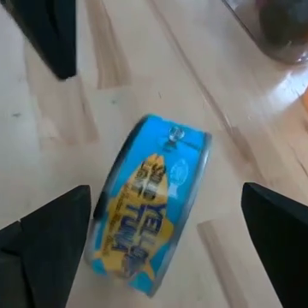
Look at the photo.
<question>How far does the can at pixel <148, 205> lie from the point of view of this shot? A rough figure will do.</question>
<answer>~10 centimetres</answer>
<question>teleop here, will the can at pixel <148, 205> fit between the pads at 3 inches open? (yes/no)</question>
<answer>yes</answer>
